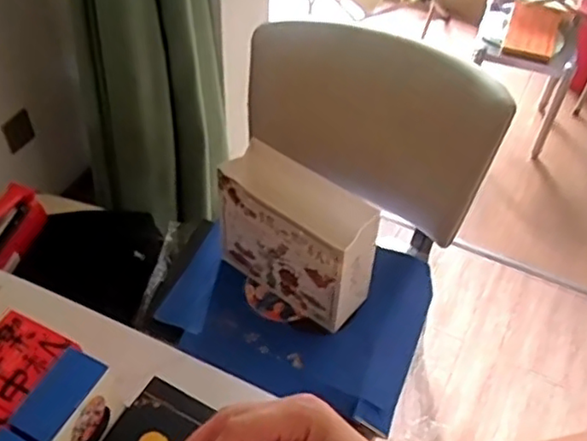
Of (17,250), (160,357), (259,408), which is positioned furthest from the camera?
(17,250)

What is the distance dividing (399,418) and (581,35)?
140.6 cm

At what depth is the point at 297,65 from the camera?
1.118m

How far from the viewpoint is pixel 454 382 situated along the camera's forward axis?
154.3 centimetres

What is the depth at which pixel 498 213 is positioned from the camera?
6.272ft

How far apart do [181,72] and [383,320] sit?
708 mm

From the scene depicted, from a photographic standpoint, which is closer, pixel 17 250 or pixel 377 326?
pixel 377 326

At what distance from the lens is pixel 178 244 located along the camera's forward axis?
4.360ft

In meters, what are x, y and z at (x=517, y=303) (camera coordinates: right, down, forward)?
(0.594, 0.223, 1.733)

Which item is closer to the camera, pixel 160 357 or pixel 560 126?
pixel 160 357

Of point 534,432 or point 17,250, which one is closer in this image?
point 17,250

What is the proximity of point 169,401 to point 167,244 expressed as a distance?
712mm

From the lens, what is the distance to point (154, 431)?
61.5cm

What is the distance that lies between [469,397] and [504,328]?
212 mm

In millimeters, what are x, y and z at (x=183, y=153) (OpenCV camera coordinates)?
(-261, -155, 1568)

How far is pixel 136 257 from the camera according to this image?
1.248 m

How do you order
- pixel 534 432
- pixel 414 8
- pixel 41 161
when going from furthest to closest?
pixel 414 8 > pixel 41 161 > pixel 534 432

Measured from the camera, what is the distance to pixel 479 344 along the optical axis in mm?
1585

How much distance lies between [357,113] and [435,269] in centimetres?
77.8

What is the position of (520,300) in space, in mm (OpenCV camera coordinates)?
(602, 214, 1732)

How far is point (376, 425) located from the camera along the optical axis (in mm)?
1014

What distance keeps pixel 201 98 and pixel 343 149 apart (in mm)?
428

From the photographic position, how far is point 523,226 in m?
1.888
